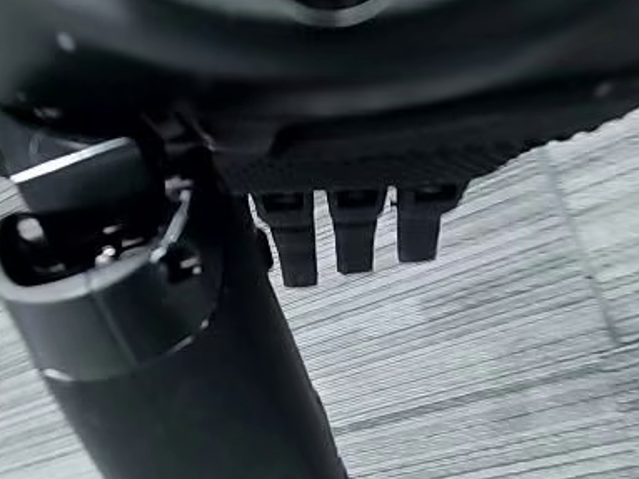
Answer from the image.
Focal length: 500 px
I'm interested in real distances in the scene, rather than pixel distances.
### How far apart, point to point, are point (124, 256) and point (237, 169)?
0.019 m.

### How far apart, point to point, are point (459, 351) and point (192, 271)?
0.564 m.

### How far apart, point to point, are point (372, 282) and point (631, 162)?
0.303 m.

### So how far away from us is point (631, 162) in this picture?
0.580 m.

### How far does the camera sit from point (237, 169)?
0.070 m.

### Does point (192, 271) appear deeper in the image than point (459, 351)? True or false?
False.

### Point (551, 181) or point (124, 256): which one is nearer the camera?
Point (124, 256).

